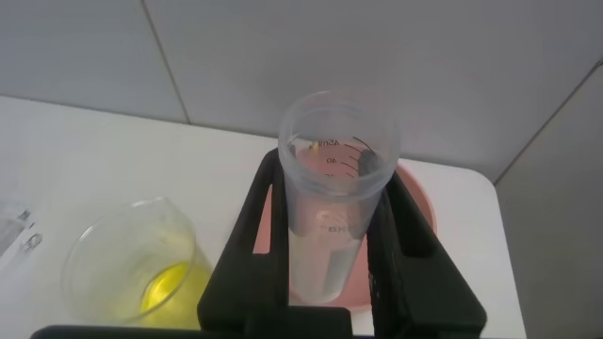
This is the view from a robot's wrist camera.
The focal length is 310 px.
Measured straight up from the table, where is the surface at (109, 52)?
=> 9.7 centimeters
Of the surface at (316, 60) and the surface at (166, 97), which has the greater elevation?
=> the surface at (316, 60)
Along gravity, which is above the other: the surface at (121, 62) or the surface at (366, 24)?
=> the surface at (366, 24)
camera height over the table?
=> 28.7 centimeters
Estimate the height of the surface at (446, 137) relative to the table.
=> 4.4 centimeters
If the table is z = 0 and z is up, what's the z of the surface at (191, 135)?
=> 0.0 centimeters
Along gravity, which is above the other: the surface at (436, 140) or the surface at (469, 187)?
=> the surface at (436, 140)
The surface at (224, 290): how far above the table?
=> 21.4 centimeters
